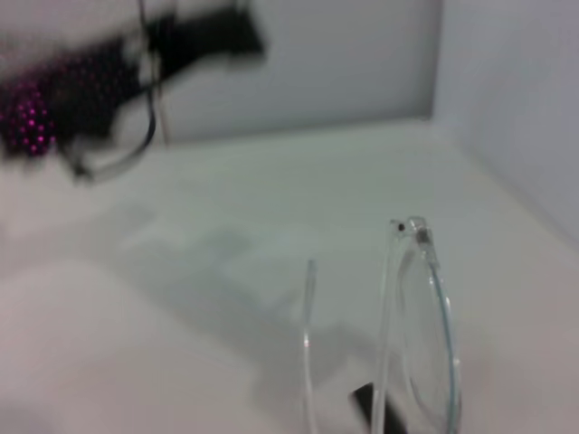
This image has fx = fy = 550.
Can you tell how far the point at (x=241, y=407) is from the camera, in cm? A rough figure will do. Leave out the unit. 38
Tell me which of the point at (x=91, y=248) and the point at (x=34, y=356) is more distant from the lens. point at (x=91, y=248)
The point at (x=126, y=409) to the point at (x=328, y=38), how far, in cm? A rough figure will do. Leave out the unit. 50
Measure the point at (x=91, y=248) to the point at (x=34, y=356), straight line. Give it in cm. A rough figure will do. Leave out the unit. 13
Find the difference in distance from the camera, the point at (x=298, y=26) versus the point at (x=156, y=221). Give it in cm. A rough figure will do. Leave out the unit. 11
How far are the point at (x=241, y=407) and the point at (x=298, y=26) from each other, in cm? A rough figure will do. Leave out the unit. 47
